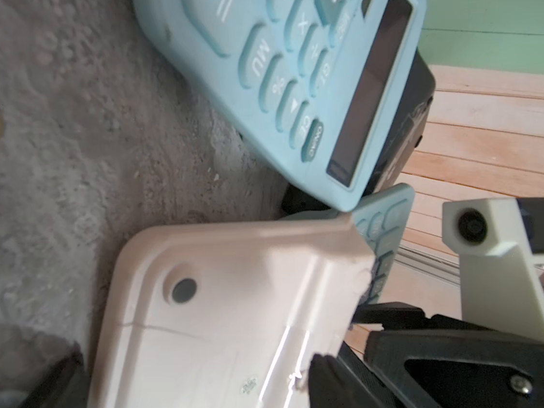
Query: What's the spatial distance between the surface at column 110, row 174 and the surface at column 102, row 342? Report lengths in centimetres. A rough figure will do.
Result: 5
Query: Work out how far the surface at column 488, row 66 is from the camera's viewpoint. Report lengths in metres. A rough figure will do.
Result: 0.35
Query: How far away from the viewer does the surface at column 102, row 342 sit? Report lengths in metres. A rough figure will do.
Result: 0.09
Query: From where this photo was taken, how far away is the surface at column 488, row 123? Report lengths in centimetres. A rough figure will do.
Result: 60
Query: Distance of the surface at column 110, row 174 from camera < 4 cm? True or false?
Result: false
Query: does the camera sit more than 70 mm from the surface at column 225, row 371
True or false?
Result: true
